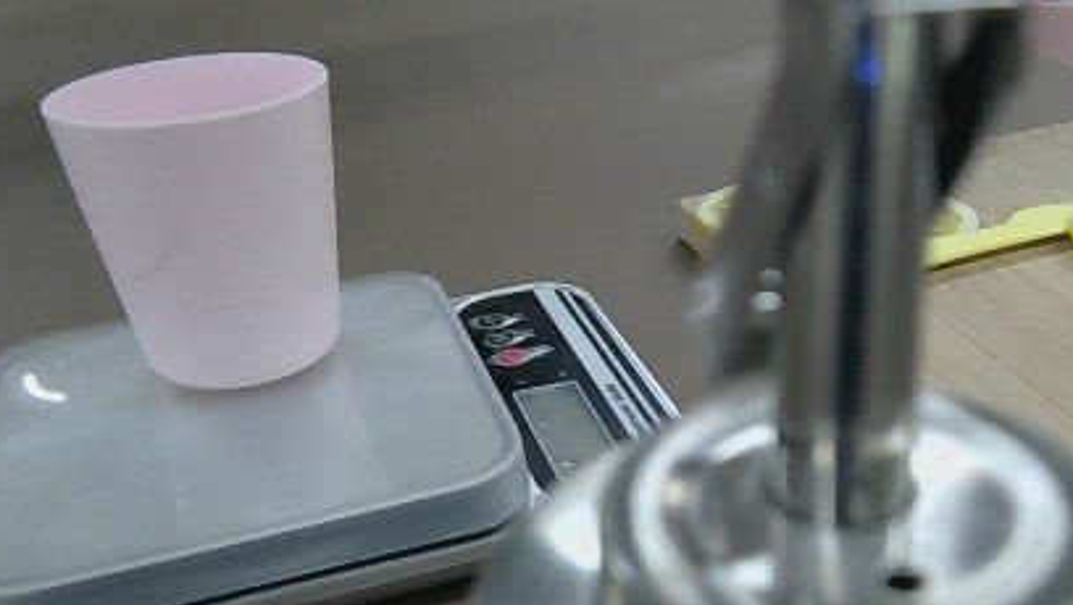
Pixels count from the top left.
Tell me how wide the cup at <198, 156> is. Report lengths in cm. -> 6.5 cm
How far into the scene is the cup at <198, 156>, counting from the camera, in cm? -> 31.1 cm
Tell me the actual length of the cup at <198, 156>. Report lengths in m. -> 0.104 m
